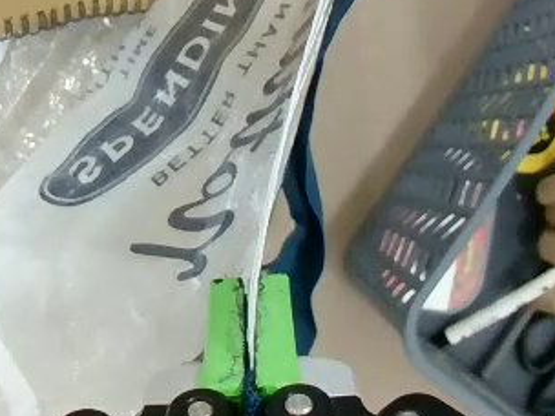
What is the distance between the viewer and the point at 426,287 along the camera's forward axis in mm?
286

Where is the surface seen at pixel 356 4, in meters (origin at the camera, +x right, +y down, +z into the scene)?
(0.048, -0.116, 0.371)

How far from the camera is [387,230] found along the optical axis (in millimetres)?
352

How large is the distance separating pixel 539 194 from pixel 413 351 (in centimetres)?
14.0

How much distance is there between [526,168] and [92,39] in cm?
26.3

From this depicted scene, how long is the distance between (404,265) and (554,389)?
0.631ft

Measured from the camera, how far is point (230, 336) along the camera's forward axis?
0.124m

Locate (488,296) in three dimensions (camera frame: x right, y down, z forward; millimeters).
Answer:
(135, 57, 409)

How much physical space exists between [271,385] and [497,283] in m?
0.331

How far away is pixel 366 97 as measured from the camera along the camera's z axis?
380 millimetres

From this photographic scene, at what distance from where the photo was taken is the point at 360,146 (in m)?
0.384

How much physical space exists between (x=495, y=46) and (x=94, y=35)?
0.228m

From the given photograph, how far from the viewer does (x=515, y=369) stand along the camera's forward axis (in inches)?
16.85

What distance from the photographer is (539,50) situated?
31.6 cm

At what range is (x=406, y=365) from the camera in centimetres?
41.2

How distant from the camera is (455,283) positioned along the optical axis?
15.80 inches

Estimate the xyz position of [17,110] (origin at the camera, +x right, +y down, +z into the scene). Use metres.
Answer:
(-0.133, -0.049, 0.321)

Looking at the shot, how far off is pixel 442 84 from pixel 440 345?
16.1 cm
